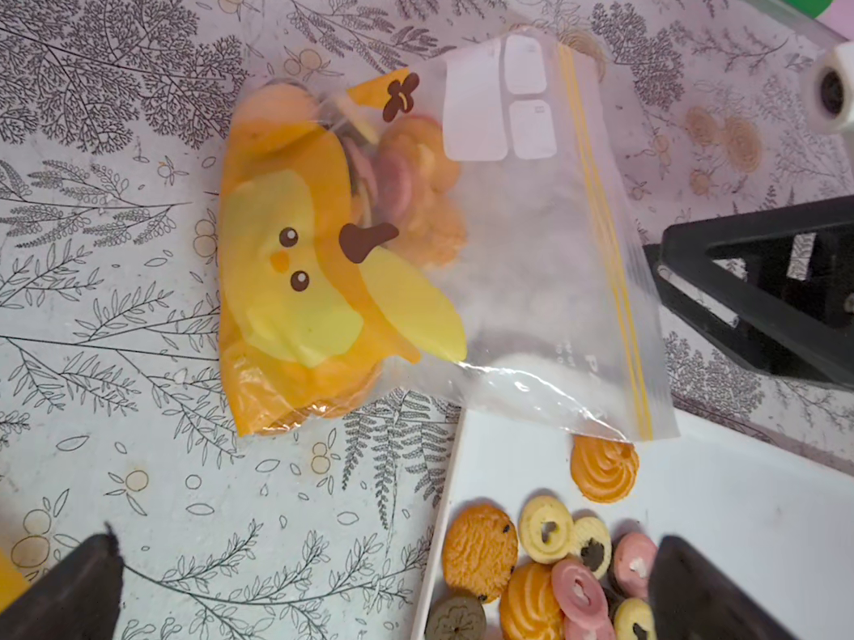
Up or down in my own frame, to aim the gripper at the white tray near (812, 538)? For pointing at the white tray near (812, 538), the required vertical shift in the gripper frame is down.
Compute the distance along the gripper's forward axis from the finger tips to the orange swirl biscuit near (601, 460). Something like 14.8 centimetres.
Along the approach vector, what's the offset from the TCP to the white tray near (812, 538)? 17.0 centimetres or so.
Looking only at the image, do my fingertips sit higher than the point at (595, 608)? Yes.
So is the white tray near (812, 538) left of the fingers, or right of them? I'd say right.
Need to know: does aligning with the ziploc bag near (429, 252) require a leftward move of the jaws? No
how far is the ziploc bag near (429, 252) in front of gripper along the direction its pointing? 13.0 centimetres.
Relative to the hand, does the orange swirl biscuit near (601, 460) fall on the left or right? It's right for the orange swirl biscuit near (601, 460).
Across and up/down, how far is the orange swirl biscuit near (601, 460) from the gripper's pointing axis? It's 11.2 centimetres to the right and 13.8 centimetres down.
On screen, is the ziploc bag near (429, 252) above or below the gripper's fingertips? In the picture, the ziploc bag near (429, 252) is above the gripper's fingertips.
